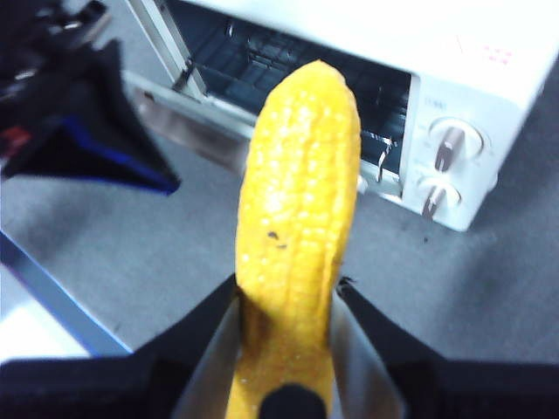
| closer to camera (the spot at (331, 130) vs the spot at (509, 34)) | The spot at (331, 130). |
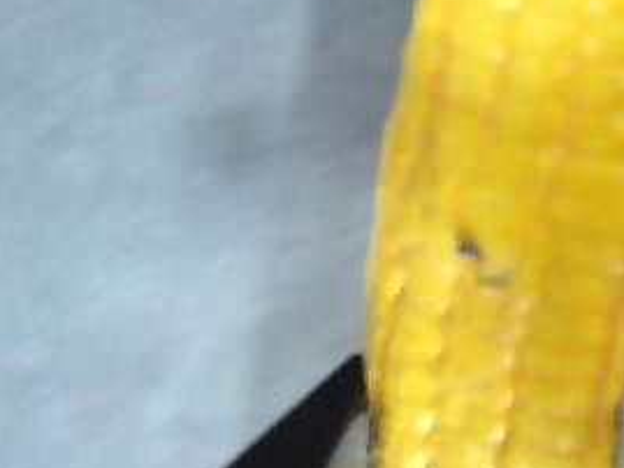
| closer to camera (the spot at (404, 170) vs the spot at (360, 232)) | The spot at (404, 170). |
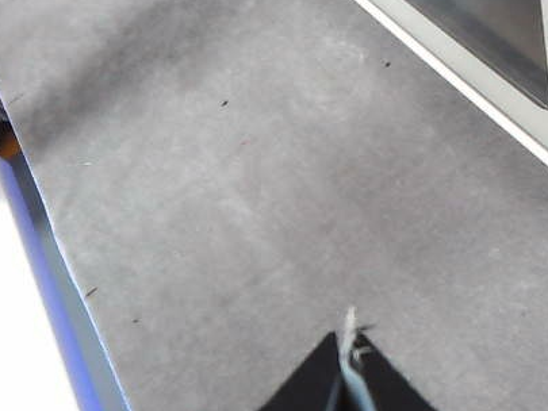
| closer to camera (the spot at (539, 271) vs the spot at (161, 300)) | The spot at (539, 271). |
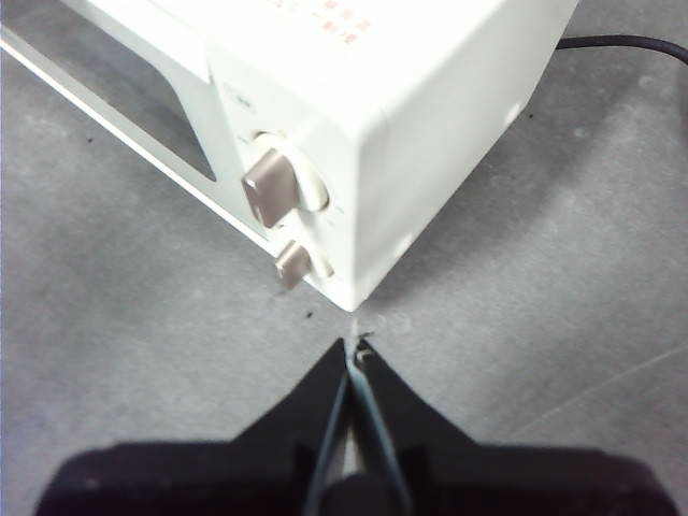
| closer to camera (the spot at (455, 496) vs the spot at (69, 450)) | The spot at (455, 496). |
